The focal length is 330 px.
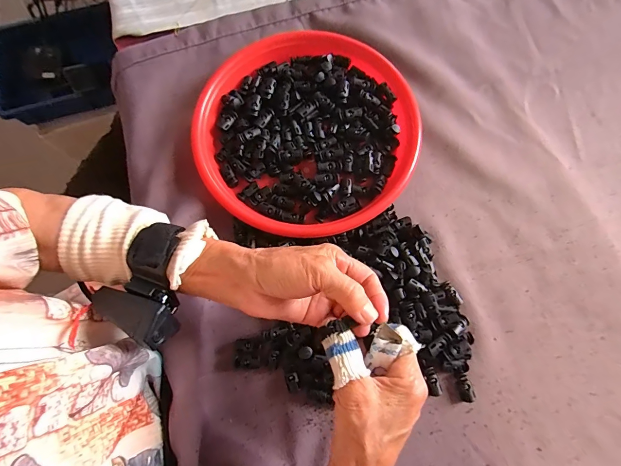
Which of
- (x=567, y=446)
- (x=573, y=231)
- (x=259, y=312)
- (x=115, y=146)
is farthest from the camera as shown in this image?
(x=115, y=146)

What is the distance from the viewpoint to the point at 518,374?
1.118ft

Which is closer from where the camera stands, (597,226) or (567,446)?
(567,446)

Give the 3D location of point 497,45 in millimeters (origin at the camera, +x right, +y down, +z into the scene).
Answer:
(243, -243, 433)

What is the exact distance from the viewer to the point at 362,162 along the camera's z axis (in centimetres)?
38.7

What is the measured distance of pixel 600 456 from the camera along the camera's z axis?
321 millimetres

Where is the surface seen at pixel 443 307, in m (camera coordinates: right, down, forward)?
(0.139, 0.078, 0.348)

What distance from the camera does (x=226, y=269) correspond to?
26.1 cm

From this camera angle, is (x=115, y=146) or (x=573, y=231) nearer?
(x=573, y=231)

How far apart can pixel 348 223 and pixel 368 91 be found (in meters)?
0.169

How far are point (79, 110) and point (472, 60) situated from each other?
0.841 metres

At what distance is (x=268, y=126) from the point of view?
398mm

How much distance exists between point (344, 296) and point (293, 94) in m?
0.269

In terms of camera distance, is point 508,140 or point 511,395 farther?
point 508,140

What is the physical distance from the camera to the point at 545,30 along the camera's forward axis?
44.3 cm

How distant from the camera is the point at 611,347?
1.130ft

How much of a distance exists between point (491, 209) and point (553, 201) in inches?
2.74

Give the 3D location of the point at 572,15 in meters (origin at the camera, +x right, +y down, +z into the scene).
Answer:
(0.354, -0.294, 0.448)

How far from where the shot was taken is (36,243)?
25.9 centimetres

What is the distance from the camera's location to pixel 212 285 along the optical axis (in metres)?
0.268

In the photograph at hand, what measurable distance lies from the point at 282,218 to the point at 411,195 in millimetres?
152

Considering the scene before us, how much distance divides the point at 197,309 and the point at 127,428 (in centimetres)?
11.0

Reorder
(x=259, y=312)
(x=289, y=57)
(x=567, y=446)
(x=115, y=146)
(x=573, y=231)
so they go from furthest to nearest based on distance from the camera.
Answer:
(x=115, y=146)
(x=289, y=57)
(x=573, y=231)
(x=567, y=446)
(x=259, y=312)
